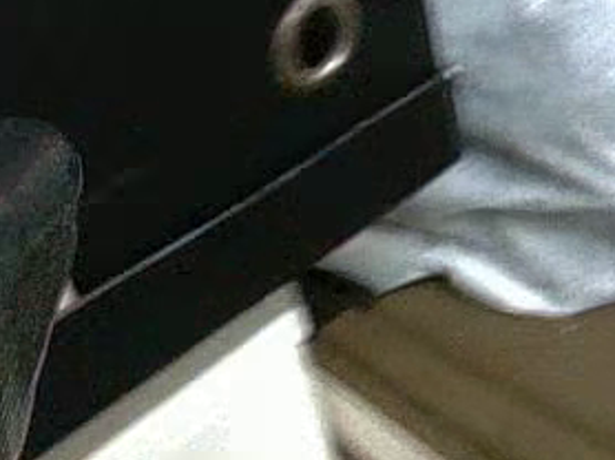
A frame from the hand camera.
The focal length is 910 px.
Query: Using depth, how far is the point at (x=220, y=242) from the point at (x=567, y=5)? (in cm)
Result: About 13.7 centimetres.
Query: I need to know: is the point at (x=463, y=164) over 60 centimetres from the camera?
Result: nope
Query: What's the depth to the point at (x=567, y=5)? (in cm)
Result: The point at (x=567, y=5) sits about 28.3 centimetres away.
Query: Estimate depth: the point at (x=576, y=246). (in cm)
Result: It's about 31.7 centimetres away.
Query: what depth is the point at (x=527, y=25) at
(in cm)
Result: 28.7 centimetres.
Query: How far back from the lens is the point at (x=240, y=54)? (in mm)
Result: 220 millimetres from the camera.
